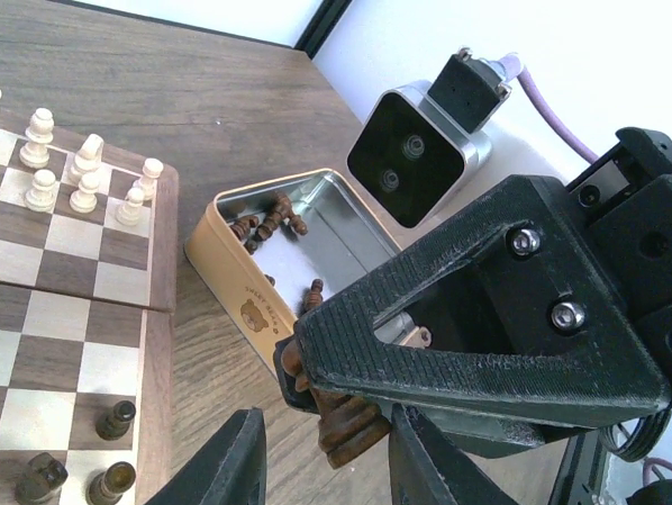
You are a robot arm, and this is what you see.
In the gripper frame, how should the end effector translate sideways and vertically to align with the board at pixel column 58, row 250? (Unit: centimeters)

To center the board at pixel column 58, row 250 on the tool axis, the gripper moves 16.6cm left and 2.9cm down.

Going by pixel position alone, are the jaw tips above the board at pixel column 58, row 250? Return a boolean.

False.

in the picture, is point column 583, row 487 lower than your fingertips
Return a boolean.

True.

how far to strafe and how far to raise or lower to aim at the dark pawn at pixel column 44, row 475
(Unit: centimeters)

Needs 11.4cm left and 7.6cm down to point at the dark pawn at pixel column 44, row 475.

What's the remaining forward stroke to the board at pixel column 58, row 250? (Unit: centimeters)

Close to 18.0cm.

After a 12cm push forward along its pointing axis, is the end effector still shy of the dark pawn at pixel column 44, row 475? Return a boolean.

False

